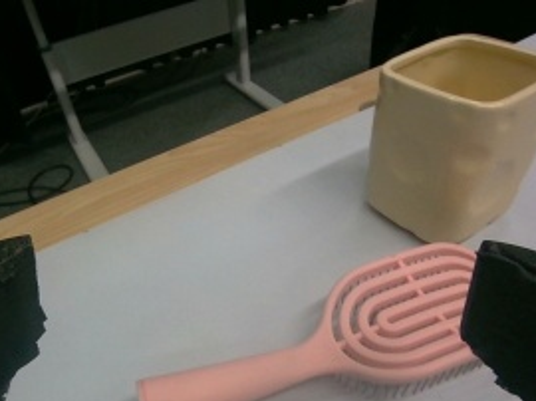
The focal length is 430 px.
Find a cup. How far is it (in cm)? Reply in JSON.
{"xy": [463, 139], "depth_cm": 24.1}
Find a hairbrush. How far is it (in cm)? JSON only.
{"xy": [386, 322], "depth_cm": 23.0}
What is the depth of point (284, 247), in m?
0.322
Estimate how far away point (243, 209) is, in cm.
36.0
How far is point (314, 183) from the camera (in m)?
0.372
